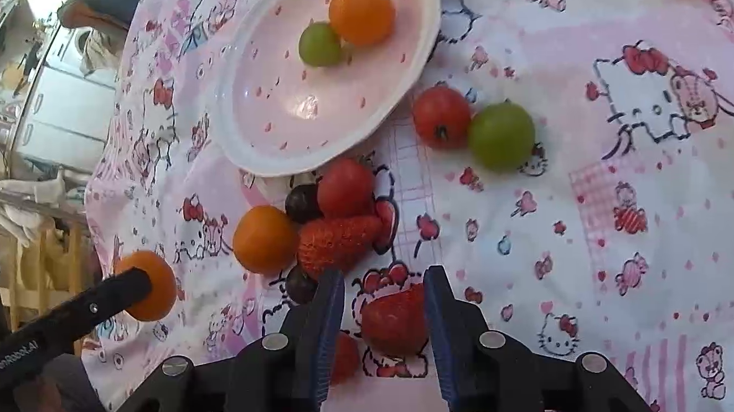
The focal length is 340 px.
### Is it wrong to say that the green round fruit at x=503, y=131 sits right of the strawberry at x=328, y=243 from the camera's point of view?
no

### Rotate the picture 90 degrees clockwise: which edge, top or bottom, is the green round fruit at x=503, y=131 now closer to?
bottom

### If the arm carries something sideways from the strawberry at x=328, y=243 to the red cherry tomato at x=442, y=111, which direction does it move across the picture, left or right?
right

